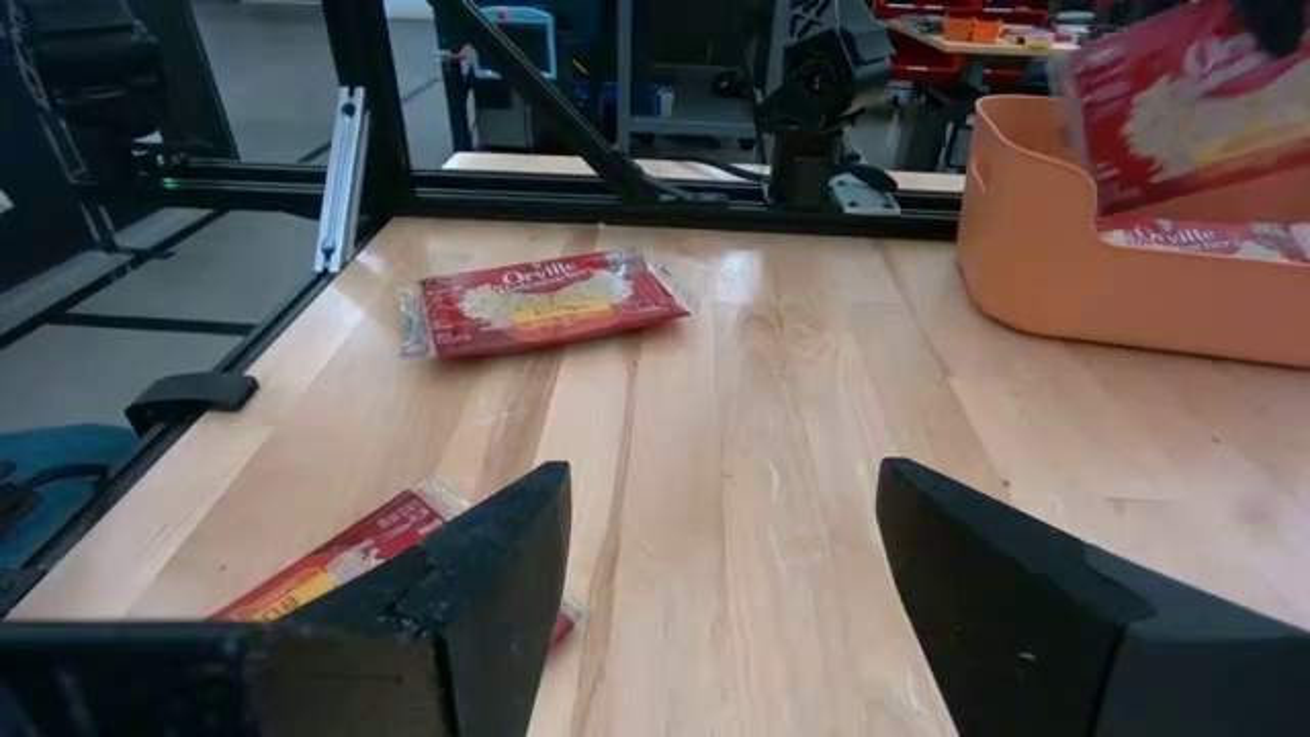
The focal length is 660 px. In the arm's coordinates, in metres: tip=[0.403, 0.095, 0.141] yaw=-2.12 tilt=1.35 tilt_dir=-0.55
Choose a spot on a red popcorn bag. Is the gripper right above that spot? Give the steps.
Red popcorn bag: pixel (576, 297)
Where the gripper would land: below the image
Error right in the image ~ -0.067 m
Error up in the image ~ 0.303 m
Image right, in the arm's axes = (cos(yaw), sin(yaw)) = (cos(-2.12), sin(-2.12)) = (-0.522, -0.853)
Image up, in the arm's axes = (-sin(yaw), cos(yaw)) = (0.853, -0.522)
Move = error right * image right + error up * image up = -0.067 * (-0.522, -0.853) + 0.303 * (0.853, -0.522) = (0.293, -0.101) m
New position = tip + move = (0.403, 0.095) + (0.293, -0.101) = (0.696, -0.006) m
Length of the move = sqrt(0.293**2 + (-0.101)**2) = 0.310 m
Lined up (within 0.02 m)? 0.310 >= 0.02, so no
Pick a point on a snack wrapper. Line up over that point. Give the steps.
Snack wrapper: pixel (424, 504)
Where the gripper would land: below the image
Error right in the image ~ -0.116 m
Error up in the image ~ 0.127 m
Image right, in the arm's axes = (cos(yaw), sin(yaw)) = (cos(-2.12), sin(-2.12)) = (-0.522, -0.853)
Image up, in the arm's axes = (-sin(yaw), cos(yaw)) = (0.853, -0.522)
Move = error right * image right + error up * image up = -0.116 * (-0.522, -0.853) + 0.127 * (0.853, -0.522) = (0.169, 0.033) m
New position = tip + move = (0.403, 0.095) + (0.169, 0.033) = (0.572, 0.128) m
Length of the move = sqrt(0.169**2 + 0.033**2) = 0.172 m
Lined up to begin with (within 0.02 m)? 0.172 >= 0.02, so no
